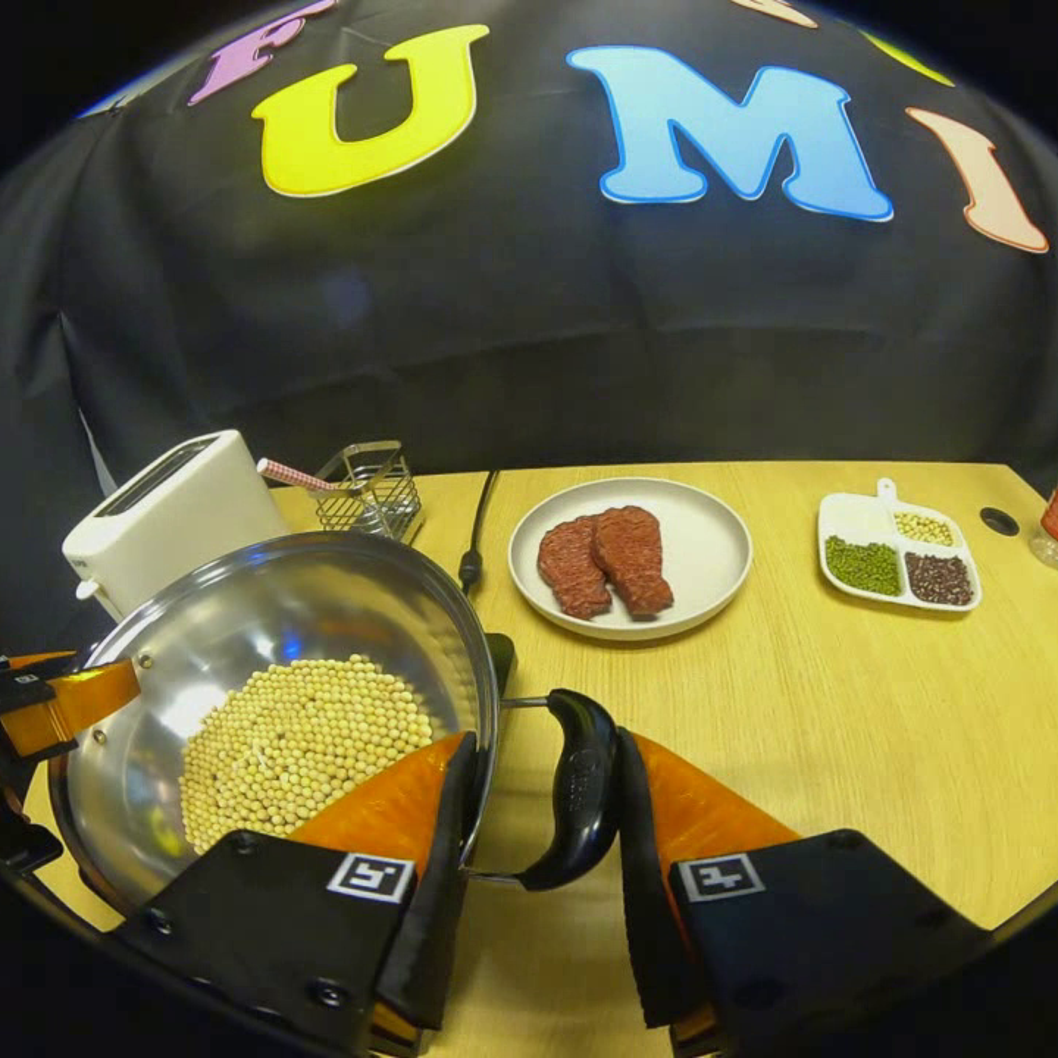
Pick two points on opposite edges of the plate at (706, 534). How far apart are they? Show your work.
Actual size ≈ 21.1 cm
Edges: (509, 559), (751, 559)
Size in pixels = 751 - 509 = 242 px
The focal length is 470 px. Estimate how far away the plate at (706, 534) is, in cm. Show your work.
Depth = focal length * actual size / size in pixels = 470 * 21.1 / 242 = 41.0 cm
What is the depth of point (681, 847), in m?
0.076
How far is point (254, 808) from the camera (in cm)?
16.6
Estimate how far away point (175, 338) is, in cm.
52.0
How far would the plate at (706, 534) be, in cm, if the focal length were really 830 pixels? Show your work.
Depth = focal length * actual size / size in pixels = 830 * 21.1 / 242 = 72.4 cm
